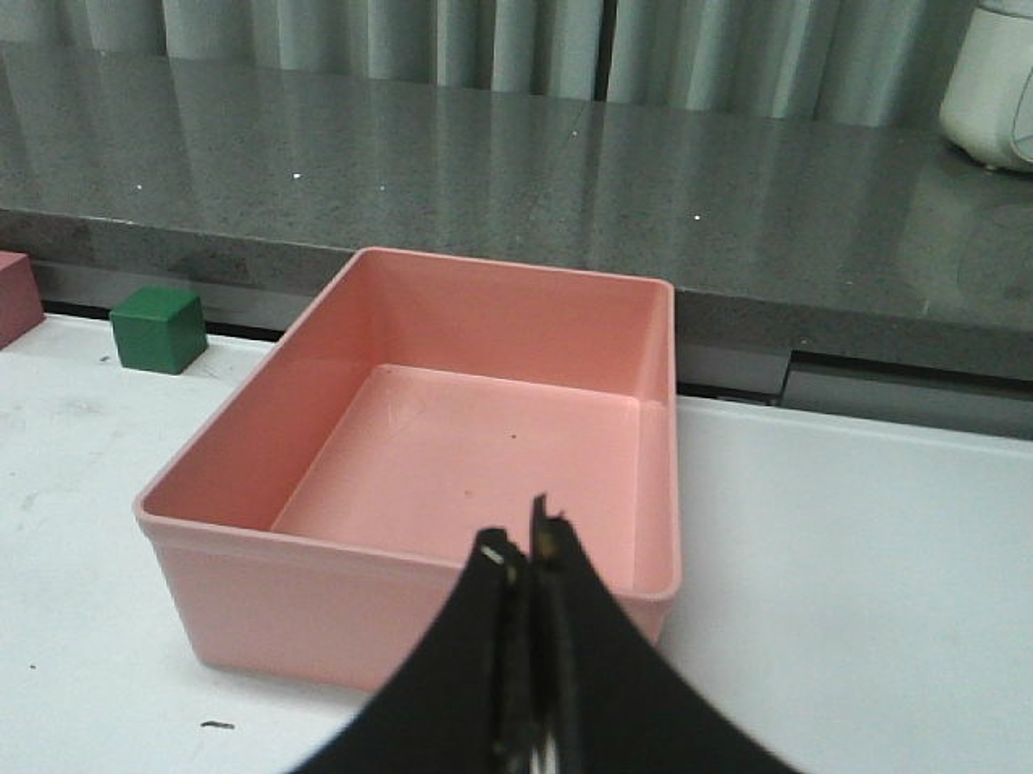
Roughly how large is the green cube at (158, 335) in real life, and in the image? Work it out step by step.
Physical span ~ 6.8 cm
Edges: (158, 287), (158, 371)
Apparent span = 371 - 287 = 84 px
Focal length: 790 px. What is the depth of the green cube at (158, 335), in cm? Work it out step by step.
Distance = focal length * physical span / apparent span = 790 * 6.8 / 84 = 64.0 cm
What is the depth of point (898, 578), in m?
0.480
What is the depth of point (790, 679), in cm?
41.3
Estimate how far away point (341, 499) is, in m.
0.505
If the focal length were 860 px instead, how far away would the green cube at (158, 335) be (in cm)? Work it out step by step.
Distance = focal length * physical span / apparent span = 860 * 6.8 / 84 = 69.6 cm
